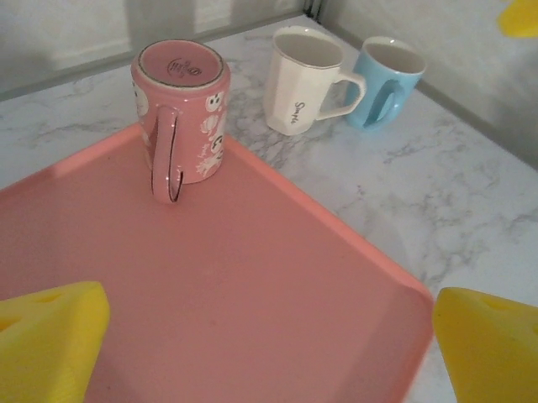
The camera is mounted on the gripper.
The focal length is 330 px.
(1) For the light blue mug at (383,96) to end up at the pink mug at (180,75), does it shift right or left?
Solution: left
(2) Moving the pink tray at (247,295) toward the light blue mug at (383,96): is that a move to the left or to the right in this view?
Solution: right
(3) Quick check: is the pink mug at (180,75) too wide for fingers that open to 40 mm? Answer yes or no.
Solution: yes
